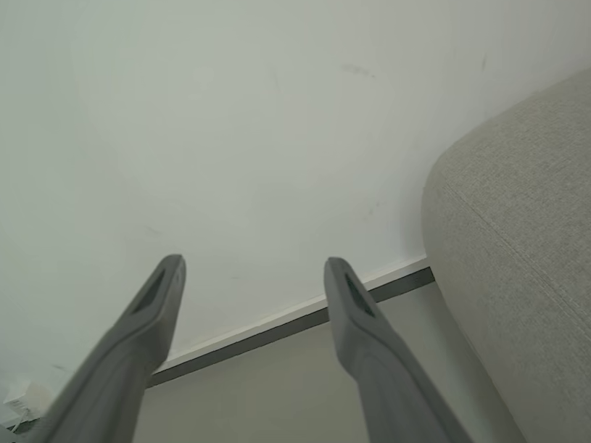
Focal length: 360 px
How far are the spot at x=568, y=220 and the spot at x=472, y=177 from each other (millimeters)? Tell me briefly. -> Just about 115 mm.
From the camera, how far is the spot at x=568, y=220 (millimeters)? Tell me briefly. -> Estimated at 269 mm.
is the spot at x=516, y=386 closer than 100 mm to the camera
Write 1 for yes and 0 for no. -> 0
